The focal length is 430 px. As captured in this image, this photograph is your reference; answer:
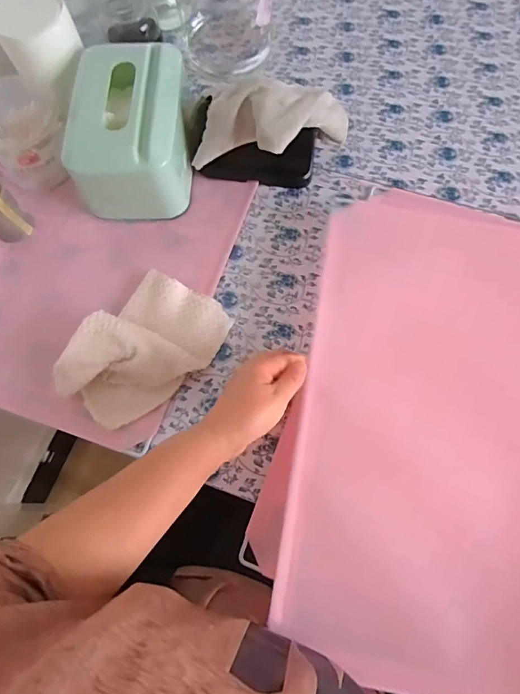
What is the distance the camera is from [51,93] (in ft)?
1.658

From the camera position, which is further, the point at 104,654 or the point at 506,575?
the point at 506,575

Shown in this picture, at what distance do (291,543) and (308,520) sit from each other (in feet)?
0.078

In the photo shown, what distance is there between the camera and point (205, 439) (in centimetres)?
33.9

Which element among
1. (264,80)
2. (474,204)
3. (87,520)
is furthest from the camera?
(474,204)

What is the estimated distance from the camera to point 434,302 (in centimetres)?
47.5

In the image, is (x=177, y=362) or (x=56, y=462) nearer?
(x=177, y=362)

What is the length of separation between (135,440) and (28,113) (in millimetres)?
429

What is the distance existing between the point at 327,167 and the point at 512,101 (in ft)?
0.881

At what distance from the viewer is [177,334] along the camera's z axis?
0.466 m

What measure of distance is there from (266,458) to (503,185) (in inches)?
17.02

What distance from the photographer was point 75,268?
501 mm

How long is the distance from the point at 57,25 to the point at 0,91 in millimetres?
117

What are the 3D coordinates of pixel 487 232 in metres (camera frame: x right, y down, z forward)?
(0.266, -0.134, 0.504)

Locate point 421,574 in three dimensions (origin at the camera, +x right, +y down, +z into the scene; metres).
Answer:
(0.142, 0.200, 0.386)

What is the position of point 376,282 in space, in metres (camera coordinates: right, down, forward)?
(0.124, -0.069, 0.462)

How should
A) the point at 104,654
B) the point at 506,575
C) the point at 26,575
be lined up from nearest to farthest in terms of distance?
1. the point at 104,654
2. the point at 26,575
3. the point at 506,575

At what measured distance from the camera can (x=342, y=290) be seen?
1.450 feet

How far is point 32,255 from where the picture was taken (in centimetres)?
51.3

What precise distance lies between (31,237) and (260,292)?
28.5cm

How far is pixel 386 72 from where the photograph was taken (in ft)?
1.953

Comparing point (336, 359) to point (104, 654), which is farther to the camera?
point (336, 359)

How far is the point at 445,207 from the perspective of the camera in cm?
51.7
